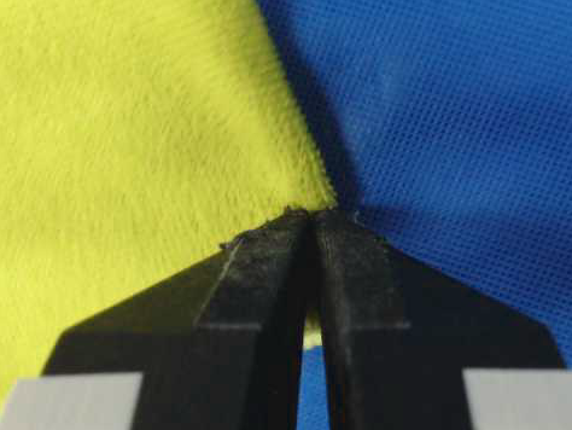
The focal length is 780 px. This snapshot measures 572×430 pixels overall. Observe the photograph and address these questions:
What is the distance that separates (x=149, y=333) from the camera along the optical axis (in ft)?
0.29

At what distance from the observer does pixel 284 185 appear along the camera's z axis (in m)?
0.16

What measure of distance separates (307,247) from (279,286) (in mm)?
32

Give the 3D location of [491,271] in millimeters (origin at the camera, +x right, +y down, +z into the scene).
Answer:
(43, 12, 161)

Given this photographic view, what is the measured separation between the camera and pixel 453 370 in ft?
0.26

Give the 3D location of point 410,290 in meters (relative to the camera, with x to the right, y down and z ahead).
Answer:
(0.016, 0.010, 0.102)

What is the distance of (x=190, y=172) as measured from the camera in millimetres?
160

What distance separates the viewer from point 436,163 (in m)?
0.16

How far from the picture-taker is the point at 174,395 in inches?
3.09

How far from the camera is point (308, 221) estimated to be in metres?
0.15

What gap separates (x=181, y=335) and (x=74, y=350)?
0.01 metres

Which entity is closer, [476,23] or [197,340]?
[197,340]

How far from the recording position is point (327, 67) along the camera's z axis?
0.16m

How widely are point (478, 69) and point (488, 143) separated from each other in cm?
1.5

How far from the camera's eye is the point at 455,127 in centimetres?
16.0

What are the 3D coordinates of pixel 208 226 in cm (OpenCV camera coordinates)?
(-1.6, 0.2, 15.9)

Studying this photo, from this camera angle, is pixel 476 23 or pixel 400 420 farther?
pixel 476 23

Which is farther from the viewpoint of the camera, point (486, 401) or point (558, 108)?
point (558, 108)

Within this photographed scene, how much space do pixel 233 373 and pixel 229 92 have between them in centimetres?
9.0

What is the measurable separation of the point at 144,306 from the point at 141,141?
0.07 m
